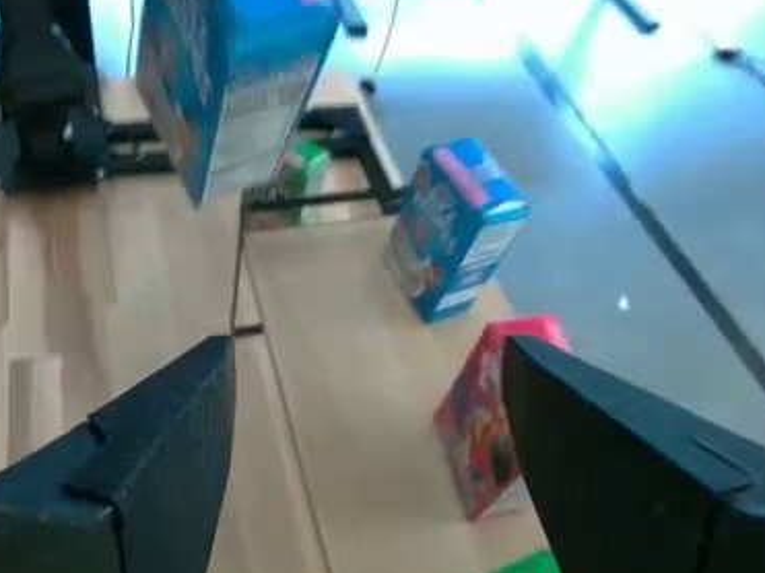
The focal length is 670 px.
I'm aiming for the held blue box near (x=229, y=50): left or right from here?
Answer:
Should be left.
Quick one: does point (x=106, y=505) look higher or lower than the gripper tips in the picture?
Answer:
In the picture, point (x=106, y=505) appears lower than the gripper tips.
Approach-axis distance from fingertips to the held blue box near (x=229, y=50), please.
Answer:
About 0.121 metres, forward only.
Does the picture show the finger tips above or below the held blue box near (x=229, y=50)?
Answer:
The finger tips appear below the held blue box near (x=229, y=50) in the picture.
